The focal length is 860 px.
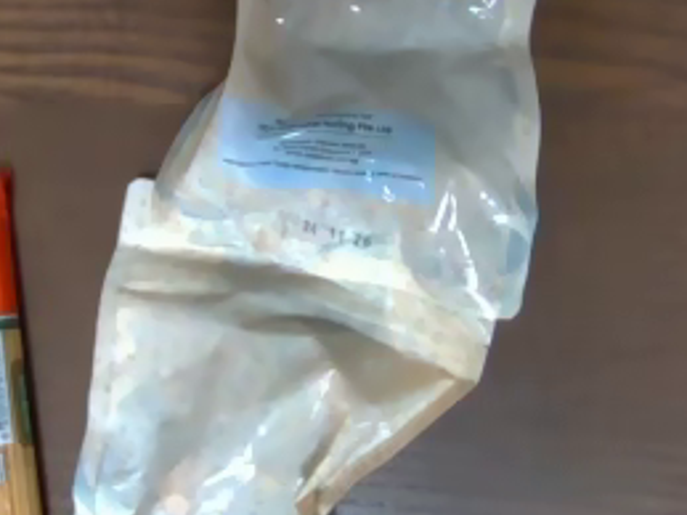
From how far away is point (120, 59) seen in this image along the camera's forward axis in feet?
1.175

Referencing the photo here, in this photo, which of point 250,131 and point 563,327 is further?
point 563,327

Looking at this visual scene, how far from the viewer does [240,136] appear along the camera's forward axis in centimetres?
29.6

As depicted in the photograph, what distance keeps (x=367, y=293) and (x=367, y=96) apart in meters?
0.072

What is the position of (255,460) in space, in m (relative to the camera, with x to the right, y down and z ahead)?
(-0.031, 0.071, 0.304)

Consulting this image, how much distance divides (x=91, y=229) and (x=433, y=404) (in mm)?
156

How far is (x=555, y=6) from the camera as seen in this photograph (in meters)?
0.353

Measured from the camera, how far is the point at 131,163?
355 mm

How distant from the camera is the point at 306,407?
305mm

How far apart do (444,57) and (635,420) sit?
0.159 meters

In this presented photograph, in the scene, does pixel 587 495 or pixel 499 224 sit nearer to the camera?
pixel 499 224

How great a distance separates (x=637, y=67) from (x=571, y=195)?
0.192 feet

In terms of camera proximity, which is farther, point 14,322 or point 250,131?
point 14,322

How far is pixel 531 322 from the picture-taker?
1.133 ft

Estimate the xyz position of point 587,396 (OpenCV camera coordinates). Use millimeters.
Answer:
(96, 55, 343)

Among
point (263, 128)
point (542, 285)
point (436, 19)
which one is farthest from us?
point (542, 285)

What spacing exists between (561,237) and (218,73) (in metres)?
0.155

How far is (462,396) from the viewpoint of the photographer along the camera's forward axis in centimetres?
34.4

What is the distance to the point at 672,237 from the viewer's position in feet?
1.133

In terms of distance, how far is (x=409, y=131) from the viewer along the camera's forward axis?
0.974 ft

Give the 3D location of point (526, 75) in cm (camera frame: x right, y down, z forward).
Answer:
(6.7, -6.7, 31.7)

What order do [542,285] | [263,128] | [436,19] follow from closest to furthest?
[263,128], [436,19], [542,285]

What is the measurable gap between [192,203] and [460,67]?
4.39 inches
